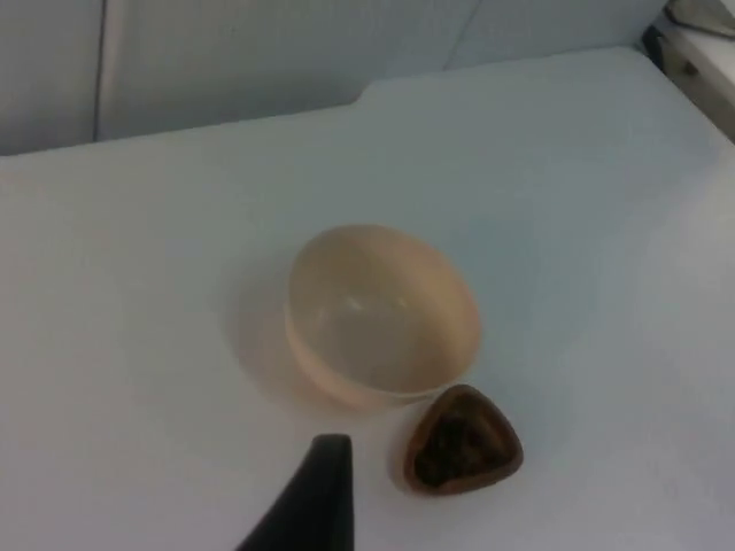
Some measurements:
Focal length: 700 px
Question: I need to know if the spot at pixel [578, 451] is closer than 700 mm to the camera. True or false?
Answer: True.

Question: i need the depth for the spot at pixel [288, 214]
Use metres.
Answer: 0.607

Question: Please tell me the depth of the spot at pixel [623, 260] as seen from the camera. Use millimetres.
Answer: 720

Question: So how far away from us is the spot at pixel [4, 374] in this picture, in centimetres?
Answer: 44.5

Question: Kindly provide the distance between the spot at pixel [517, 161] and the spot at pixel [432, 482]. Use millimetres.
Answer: 408

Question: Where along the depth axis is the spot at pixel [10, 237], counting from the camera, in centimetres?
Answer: 50.6

